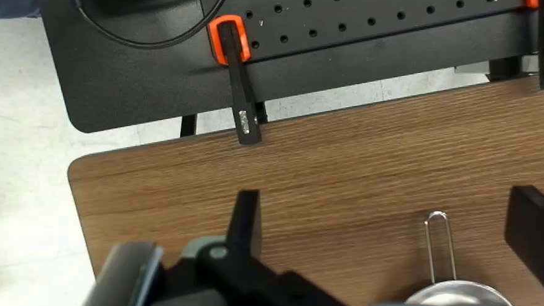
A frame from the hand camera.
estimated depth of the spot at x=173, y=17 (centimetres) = 39.5
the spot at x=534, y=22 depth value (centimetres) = 37.0
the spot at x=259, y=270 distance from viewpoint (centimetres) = 10.5
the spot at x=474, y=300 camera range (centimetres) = 42.6
